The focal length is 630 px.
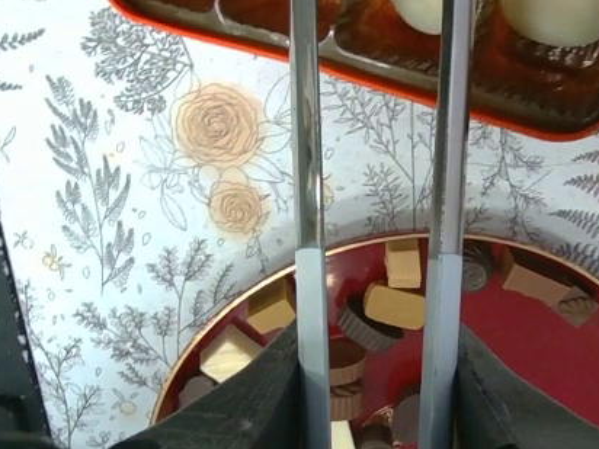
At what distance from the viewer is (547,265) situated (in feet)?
1.020

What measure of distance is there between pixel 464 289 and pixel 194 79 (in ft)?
0.544

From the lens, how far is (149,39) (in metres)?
0.292

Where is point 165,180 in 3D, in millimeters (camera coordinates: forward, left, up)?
(316, 64, 21)

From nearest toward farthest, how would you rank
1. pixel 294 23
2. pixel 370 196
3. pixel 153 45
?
pixel 294 23 → pixel 153 45 → pixel 370 196

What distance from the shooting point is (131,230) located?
1.071ft

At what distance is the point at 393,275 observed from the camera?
307mm

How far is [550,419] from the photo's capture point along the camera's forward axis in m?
0.080

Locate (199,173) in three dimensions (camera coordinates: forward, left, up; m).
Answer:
(0.314, 0.047, 0.024)

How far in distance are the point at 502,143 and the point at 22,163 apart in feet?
0.754

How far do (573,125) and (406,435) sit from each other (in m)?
0.226

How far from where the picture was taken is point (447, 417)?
10.9cm

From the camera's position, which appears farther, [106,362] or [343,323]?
[106,362]

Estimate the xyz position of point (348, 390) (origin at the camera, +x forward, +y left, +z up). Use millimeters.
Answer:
(338, -27, -90)

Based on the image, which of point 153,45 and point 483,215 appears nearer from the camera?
point 153,45

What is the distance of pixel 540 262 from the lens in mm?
311

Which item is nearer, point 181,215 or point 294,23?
point 294,23

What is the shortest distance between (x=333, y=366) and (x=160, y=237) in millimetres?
111

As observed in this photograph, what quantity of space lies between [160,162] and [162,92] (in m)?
0.033

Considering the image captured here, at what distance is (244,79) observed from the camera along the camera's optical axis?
11.69 inches

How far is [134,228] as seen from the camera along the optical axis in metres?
0.326

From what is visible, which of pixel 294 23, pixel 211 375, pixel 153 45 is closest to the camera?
pixel 294 23

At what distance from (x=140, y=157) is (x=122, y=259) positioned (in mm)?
55
